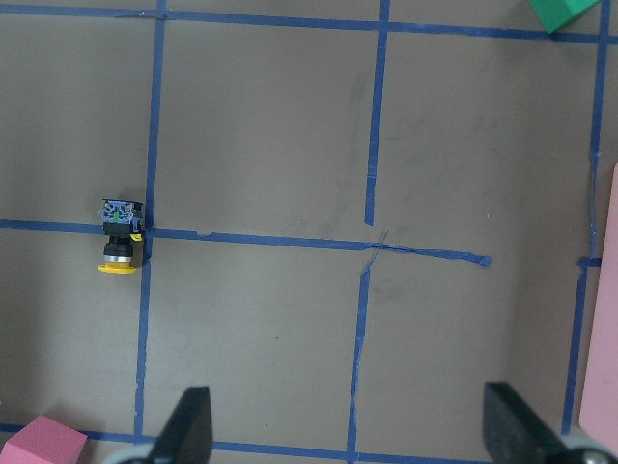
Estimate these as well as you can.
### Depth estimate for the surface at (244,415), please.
Maybe 50.2 cm.

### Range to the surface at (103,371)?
I'd estimate 50.6 cm.

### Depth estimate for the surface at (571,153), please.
Looks like 48.4 cm.

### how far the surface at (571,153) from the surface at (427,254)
Around 18.9 cm, point to point.

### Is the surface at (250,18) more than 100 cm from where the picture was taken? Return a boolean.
False

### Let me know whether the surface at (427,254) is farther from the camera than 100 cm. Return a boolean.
False

